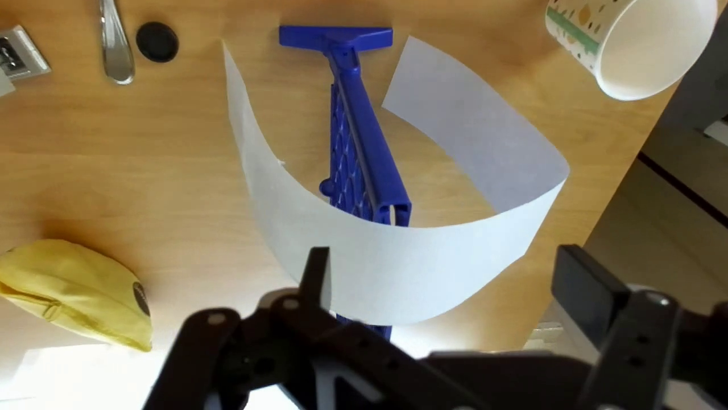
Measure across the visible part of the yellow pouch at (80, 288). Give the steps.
True size ≈ 8.8 cm
Edges: (65, 328), (95, 252)
Size in the image = √((95 − 65)² + (328 − 252)²) = 82 px
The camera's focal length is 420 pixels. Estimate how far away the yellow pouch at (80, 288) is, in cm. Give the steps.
Distance = focal length × true size / size in the image = 420 × 8.8 / 82 = 45.1 cm
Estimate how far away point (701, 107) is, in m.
0.836
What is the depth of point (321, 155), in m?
0.444
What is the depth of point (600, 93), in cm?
44.5
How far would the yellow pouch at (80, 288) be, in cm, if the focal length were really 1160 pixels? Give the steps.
Distance = focal length × true size / size in the image = 1160 × 8.8 / 82 = 124.5 cm
